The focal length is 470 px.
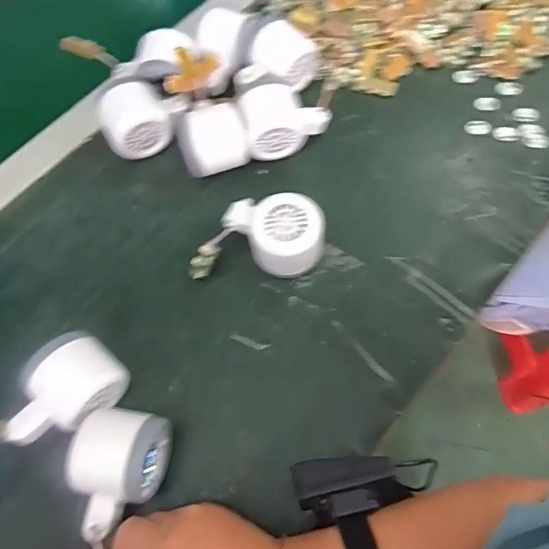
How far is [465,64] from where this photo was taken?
0.497 m

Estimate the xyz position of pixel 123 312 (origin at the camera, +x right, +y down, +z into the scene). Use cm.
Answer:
(-13.4, 3.4, 41.8)

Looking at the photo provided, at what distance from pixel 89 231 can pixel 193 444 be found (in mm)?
223

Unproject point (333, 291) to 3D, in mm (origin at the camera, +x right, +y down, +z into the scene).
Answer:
(52, 15, 415)

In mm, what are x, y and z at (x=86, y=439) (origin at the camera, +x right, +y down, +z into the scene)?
(-140, 122, 350)

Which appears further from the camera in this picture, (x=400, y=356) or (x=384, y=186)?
(x=384, y=186)

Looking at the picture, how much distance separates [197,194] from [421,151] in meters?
0.225

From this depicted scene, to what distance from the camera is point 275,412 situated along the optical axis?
37.1 cm

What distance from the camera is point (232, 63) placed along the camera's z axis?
477 millimetres

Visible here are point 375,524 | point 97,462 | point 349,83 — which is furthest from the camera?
point 349,83

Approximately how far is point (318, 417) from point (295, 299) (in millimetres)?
102

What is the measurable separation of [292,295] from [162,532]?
206 mm

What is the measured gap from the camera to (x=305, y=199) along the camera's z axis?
398mm

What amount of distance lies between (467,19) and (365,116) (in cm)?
16.5

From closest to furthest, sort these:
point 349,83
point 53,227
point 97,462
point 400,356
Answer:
point 97,462 → point 400,356 → point 53,227 → point 349,83

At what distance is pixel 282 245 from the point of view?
0.381 metres

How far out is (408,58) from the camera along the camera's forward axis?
499 millimetres

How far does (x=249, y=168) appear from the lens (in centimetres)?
47.2

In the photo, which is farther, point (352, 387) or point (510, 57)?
point (510, 57)

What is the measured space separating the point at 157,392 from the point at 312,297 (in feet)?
0.496

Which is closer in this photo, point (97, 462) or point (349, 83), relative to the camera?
point (97, 462)

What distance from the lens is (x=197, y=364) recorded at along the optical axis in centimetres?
39.3

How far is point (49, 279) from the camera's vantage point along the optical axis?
0.435m
